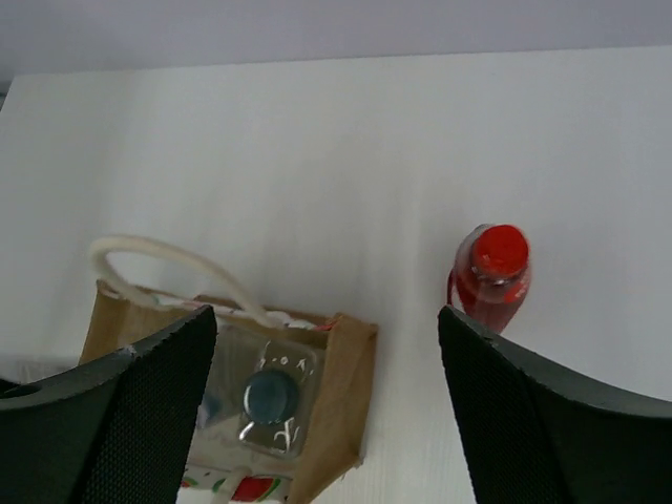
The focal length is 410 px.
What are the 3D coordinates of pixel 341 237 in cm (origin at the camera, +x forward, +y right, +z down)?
(46.6, 0.7, -2.0)

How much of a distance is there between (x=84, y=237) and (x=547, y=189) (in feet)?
1.89

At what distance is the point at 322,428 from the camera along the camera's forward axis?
0.961 ft

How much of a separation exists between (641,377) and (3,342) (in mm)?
728

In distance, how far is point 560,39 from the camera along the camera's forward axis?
450mm

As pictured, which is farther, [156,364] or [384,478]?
[384,478]

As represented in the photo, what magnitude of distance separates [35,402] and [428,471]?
389 mm

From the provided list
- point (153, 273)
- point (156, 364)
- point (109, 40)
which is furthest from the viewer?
point (109, 40)

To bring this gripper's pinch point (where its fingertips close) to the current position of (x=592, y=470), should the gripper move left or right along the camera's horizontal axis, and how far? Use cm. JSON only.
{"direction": "right", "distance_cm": 4.3}

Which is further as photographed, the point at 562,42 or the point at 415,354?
the point at 562,42

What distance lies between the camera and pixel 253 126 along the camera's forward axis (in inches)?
21.07

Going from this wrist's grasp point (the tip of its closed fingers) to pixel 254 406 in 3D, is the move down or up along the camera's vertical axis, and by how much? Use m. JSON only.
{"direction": "down", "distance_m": 0.074}

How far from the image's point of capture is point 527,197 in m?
0.43

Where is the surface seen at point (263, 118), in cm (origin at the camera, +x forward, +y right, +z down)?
(53.6, -9.5, -17.9)

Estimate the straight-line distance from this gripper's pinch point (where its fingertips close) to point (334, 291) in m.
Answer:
0.30

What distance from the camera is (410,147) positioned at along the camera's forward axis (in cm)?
47.7

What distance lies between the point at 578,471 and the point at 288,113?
52.1 centimetres

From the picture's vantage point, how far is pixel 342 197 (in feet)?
1.57

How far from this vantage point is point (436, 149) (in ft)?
1.54

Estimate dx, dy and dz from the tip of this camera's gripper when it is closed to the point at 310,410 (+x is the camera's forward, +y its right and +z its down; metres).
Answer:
(0.117, -0.013, 0.080)

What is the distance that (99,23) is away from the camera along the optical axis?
1.735 feet

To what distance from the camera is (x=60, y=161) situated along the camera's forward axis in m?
0.60

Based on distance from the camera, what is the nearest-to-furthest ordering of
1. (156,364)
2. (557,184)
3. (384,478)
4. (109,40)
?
(156,364) → (384,478) → (557,184) → (109,40)

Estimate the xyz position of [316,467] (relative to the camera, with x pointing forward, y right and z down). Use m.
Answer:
(0.284, -0.013, 0.148)

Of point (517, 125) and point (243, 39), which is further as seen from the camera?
point (243, 39)

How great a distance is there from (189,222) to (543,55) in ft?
1.53

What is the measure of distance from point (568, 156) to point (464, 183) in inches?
4.33
